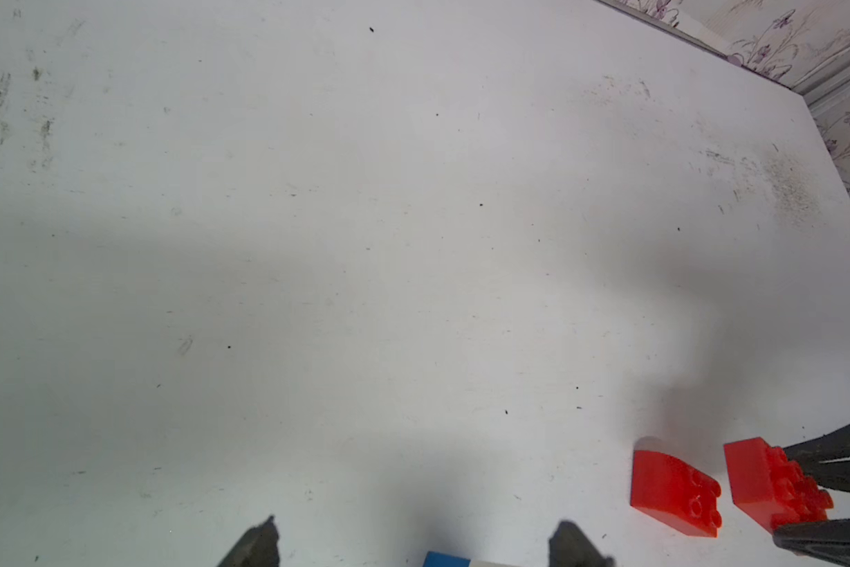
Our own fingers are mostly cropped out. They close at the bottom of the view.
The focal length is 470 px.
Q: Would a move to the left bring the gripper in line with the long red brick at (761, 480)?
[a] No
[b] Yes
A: a
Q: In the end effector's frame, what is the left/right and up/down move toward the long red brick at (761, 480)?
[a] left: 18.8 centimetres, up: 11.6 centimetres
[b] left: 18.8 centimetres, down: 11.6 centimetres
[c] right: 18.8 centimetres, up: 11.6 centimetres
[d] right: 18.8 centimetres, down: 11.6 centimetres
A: d
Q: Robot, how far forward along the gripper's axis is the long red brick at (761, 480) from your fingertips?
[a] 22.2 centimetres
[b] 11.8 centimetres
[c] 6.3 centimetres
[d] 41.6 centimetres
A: b
